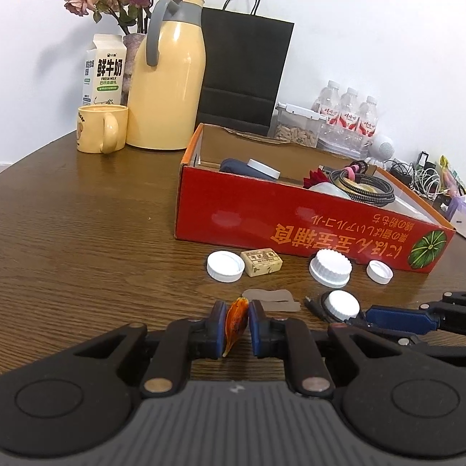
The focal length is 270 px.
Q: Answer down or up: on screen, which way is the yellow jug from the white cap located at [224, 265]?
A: Up.
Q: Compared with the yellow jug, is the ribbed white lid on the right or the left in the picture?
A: Right.
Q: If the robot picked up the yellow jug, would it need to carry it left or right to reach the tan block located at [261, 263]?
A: Right.
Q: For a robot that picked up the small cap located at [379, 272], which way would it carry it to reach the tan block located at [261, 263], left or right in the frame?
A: Left.
